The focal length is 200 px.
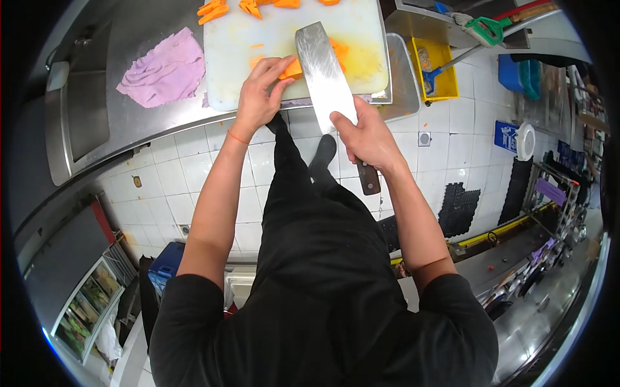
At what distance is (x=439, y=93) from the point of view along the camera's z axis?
3.100 feet

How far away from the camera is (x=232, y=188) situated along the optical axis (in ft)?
1.130

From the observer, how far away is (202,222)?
0.302 m

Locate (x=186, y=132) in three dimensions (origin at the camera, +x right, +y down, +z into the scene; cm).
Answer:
(-90.9, -39.1, 118.2)

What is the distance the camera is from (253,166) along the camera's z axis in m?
1.334

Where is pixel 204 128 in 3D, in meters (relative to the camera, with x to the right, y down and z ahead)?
(-0.742, -0.400, 1.167)

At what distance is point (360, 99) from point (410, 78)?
2.092ft

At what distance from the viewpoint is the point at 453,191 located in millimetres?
1432

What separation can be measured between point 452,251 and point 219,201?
6.282ft

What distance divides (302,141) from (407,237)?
1014 mm

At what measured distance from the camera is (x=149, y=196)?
4.614 feet

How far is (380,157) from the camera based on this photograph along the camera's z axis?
0.283 m

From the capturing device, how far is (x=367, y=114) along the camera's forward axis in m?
0.282

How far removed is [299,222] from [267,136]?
95.3cm

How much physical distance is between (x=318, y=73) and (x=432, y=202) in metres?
1.579

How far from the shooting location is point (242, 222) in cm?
154.0

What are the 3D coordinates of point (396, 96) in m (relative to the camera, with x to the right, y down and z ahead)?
(0.431, -0.466, 0.881)

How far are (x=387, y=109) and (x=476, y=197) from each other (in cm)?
144.4
